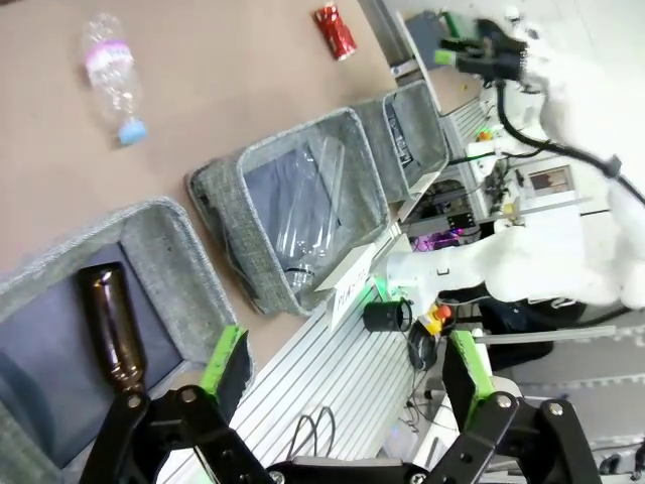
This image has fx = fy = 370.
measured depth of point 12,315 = 26 cm
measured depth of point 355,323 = 89 cm
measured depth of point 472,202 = 187 cm
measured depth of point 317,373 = 77 cm
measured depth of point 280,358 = 70 cm
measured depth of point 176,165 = 44 cm
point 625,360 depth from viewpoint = 204 cm
